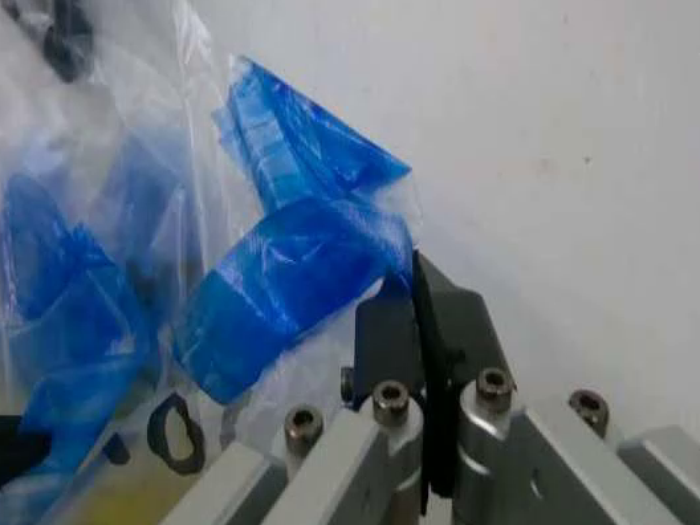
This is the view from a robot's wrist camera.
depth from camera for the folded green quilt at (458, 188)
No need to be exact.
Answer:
Folded green quilt not found.
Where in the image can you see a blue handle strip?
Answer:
(294, 277)
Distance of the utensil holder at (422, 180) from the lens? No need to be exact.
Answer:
Can't see any utensil holder.
